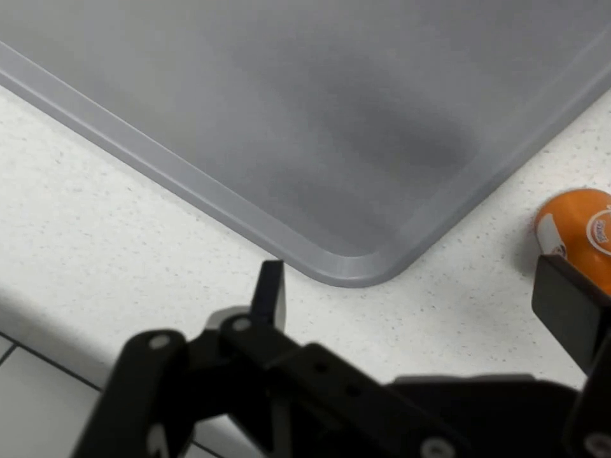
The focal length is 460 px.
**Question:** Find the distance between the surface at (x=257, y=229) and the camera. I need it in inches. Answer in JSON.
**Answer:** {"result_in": 14.3}

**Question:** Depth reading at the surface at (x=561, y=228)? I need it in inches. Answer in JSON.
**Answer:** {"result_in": 11.2}

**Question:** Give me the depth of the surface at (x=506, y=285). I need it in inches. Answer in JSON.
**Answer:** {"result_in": 14.3}

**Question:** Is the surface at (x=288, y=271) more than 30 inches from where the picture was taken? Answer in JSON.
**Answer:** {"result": false}

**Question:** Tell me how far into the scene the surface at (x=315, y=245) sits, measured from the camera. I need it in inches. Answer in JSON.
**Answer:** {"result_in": 14.8}

